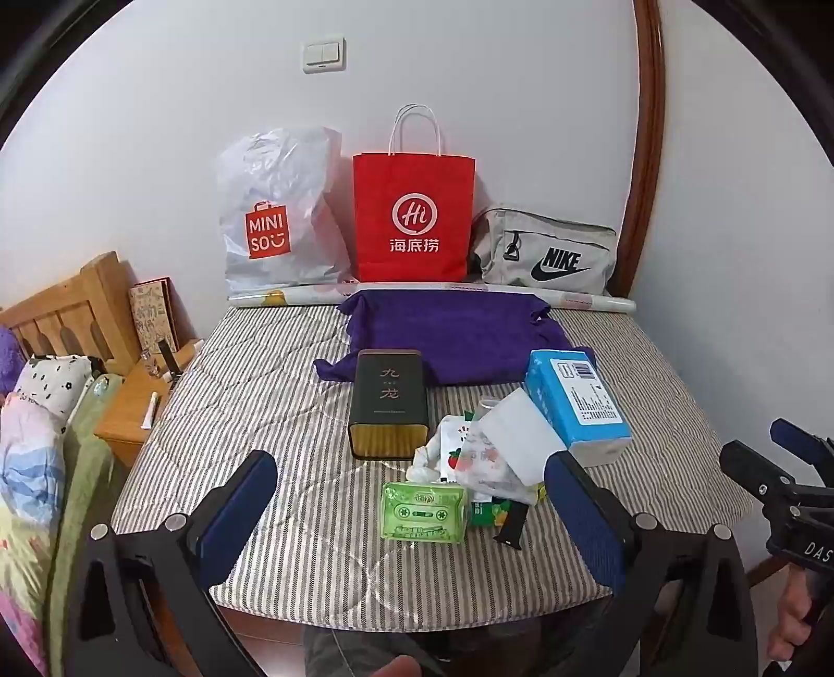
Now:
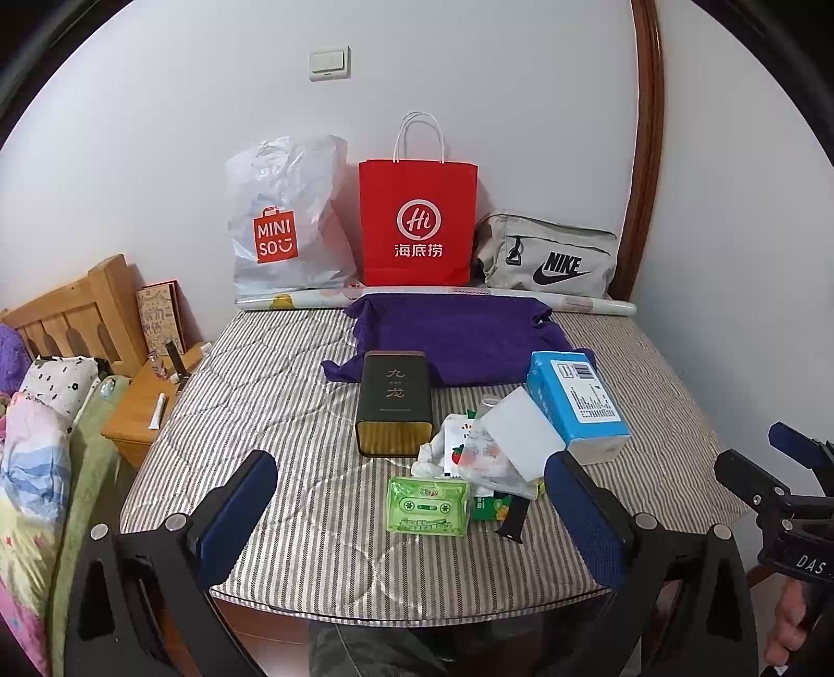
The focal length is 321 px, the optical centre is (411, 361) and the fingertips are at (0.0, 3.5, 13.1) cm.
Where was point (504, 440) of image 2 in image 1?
[502, 444]
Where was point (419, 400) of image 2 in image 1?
[414, 401]
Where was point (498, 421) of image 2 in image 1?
[496, 424]
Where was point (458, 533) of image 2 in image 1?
[455, 540]
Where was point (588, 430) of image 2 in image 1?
[589, 433]
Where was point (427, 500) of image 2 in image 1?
[422, 507]
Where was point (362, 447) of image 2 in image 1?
[355, 450]
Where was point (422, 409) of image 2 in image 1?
[417, 410]
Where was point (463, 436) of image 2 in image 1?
[460, 439]
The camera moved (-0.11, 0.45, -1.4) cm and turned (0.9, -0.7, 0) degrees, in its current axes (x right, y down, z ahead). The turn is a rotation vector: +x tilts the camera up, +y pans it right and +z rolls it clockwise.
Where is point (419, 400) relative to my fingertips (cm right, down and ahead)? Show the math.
Match in image 1: (414, 401)
Lens distortion: small
With the camera's turn undone = (414, 401) rotated by (-0.9, 0.7, 0) degrees = (418, 406)
Shift in y = 406 - 400 = 6 px, too small to triangulate
Depth ≈ 33.4 cm
Right of the camera = (x - centre x) · depth / focal length = (419 - 411) · 33.4 / 321 = 0.8 cm
Down from the camera = (y - centre y) · depth / focal length = (400 - 361) · 33.4 / 321 = 4.1 cm
From the fingertips = (right, down, depth) - fingertips = (0.8, 4.1, 33.4) - (0.0, 3.5, 13.1) = (0.8, 0.6, 20.3) cm
Would the fingertips close on that exact spot? no
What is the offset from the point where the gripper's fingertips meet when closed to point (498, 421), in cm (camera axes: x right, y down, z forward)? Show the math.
Match in image 1: (496, 424)
Lens distortion: small
With the camera's turn undone = (496, 424) rotated by (-0.9, 0.7, 0) degrees = (500, 429)
Shift in y = 429 - 421 = 8 px, too small to triangulate
Depth ≈ 28.6 cm
Right of the camera ≈ 8.0 cm
Down from the camera ≈ 5.6 cm
From the fingertips = (right, down, depth) - fingertips = (8.0, 5.6, 28.6) - (0.0, 3.5, 13.1) = (8.0, 2.1, 15.5) cm
Would the fingertips close on that exact spot? no
